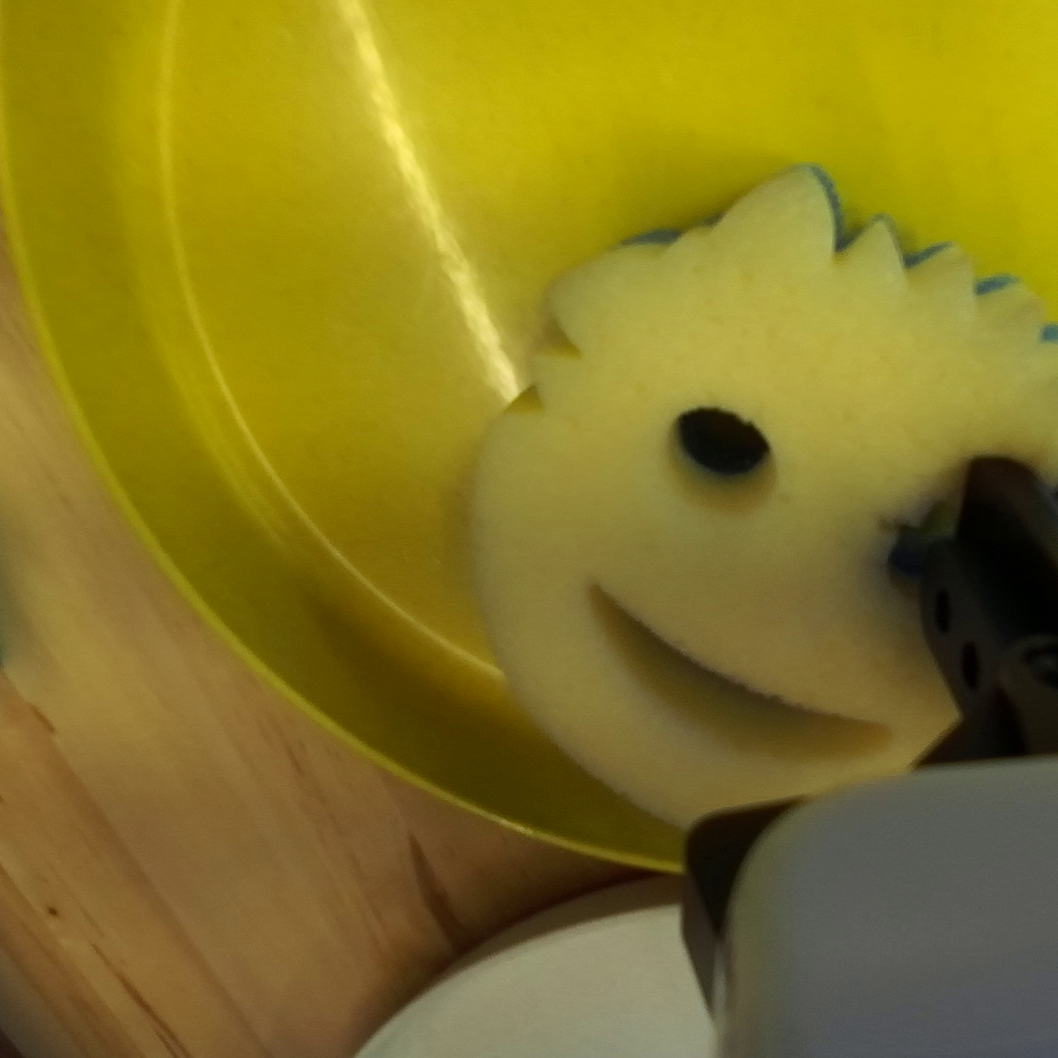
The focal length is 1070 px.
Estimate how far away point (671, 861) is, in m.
0.203
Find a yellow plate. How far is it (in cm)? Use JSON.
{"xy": [323, 159], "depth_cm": 18.6}
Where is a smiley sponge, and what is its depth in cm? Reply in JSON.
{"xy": [788, 369], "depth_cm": 15.4}
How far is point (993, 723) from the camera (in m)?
0.112
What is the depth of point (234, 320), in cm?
19.7
